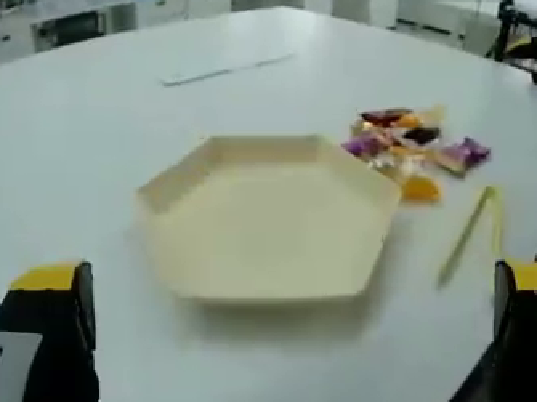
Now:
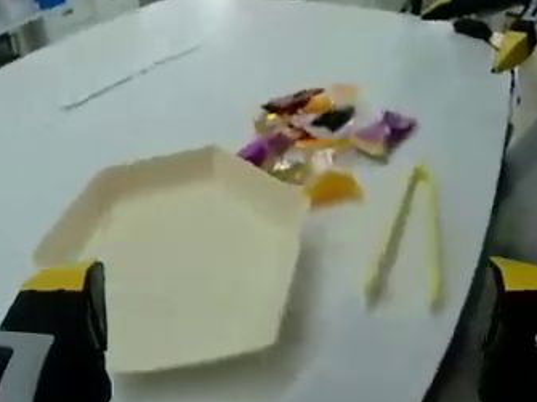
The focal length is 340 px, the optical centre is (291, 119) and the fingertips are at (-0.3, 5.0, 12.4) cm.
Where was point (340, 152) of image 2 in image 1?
[427, 161]
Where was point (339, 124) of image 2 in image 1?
[426, 139]
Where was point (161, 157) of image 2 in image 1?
[267, 137]
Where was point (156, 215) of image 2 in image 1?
[257, 184]
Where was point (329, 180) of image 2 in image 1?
[414, 183]
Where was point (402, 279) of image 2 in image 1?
[465, 274]
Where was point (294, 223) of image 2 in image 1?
[387, 206]
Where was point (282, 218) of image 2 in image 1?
[377, 202]
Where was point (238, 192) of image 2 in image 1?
[337, 176]
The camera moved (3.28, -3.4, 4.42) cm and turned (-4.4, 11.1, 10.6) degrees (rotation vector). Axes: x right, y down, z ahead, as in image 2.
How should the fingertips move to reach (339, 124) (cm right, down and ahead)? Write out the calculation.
In image 1: (426, 139)
Lens distortion: small
Without the rotation = (426, 139) rotated by (4.4, -11.1, -10.6) degrees = (354, 95)
Parallax in y = 95 - 124 = -29 px
Pixels from centre = 95 - 119 = -24 px
Depth = (focal length * move down - pixels from centre * move ahead) / parallax = (340 * (-3.4) - (-24) * 4.42) / (-29) = (-1156 - (-106.08)) / (-29) = -1049.92 / (-29) = 36.2 cm
Right of the camera = (x - centre x) * depth / focal length = (339 - 291) * 36.2 / 340 = 5.1 cm
Down from the camera = (y - centre y) * depth / focal length = (124 - 119) * 36.2 / 340 = 0.5 cm
Offset = (right, down, depth) - fingertips = (5.1, 0.5, 36.2) - (-0.3, 5.0, 12.4) = (5.4, -4.5, 23.8) cm
Between the fingers? no
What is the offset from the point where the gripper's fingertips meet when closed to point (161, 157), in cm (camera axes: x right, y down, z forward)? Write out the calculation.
In image 1: (267, 137)
Lens distortion: too large to triangulate
Depth ≈ 29.8 cm
Right of the camera ≈ -12.1 cm
Down from the camera ≈ 3.6 cm
Offset = (right, down, depth) - fingertips = (-12.1, 3.6, 29.8) - (-0.3, 5.0, 12.4) = (-11.8, -1.4, 17.4) cm
Between the fingers? no
